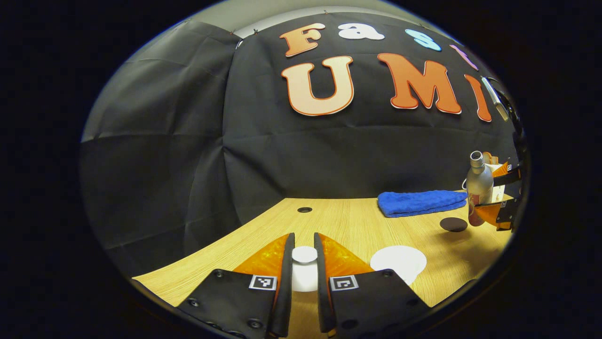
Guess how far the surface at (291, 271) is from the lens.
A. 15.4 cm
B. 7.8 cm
B. 7.8 cm
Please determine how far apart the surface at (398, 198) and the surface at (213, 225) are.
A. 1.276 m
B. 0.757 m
B. 0.757 m
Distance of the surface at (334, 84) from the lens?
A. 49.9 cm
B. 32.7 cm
A. 49.9 cm
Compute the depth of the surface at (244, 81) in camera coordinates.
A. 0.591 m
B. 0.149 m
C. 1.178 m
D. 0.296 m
A. 0.591 m
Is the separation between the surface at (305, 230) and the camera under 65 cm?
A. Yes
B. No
A. Yes
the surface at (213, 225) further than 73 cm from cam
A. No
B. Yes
A. No
